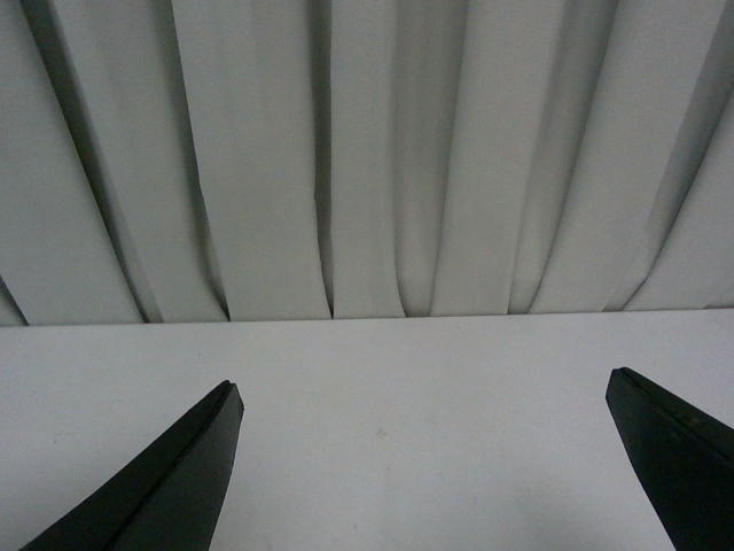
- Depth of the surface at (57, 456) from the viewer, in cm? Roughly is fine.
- about 40 cm
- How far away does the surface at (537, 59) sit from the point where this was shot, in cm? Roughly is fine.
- about 39 cm
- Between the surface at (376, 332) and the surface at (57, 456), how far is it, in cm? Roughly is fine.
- about 34 cm
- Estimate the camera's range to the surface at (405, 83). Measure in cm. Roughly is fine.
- about 42 cm
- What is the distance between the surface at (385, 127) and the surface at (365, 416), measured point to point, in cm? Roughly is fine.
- about 27 cm
